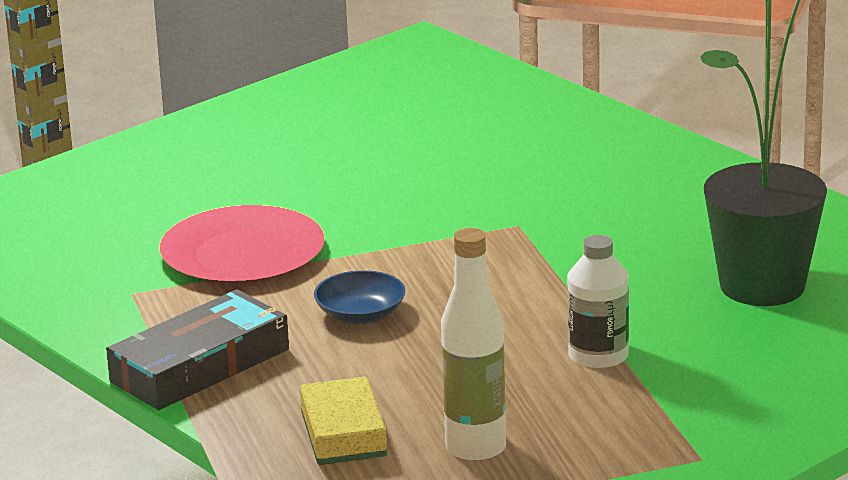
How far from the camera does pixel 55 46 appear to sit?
14.949 ft

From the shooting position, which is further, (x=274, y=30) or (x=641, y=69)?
(x=641, y=69)

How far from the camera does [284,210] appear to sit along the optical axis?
3080 mm

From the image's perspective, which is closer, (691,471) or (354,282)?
(691,471)

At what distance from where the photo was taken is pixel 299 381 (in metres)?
2.764

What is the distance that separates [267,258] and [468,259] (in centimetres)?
51.4

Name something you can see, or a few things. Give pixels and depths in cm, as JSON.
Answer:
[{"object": "bottle", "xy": [473, 356], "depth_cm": 256.5}, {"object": "sponge", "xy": [343, 420], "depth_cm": 263.1}]

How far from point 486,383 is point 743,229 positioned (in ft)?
1.291

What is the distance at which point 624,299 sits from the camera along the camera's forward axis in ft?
9.013

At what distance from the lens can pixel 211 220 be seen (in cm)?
307.2

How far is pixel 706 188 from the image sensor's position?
9.400ft

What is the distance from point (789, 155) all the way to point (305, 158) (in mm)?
1592

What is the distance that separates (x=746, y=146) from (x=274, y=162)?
161.6 cm

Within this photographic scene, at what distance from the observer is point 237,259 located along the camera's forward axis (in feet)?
9.846

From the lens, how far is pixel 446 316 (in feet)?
8.427

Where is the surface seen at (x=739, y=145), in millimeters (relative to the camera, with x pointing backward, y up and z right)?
(-4671, 164, 548)

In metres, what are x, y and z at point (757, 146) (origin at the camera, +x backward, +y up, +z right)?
(-4.665, 0.162, 0.578)

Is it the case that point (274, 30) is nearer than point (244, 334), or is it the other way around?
point (244, 334)
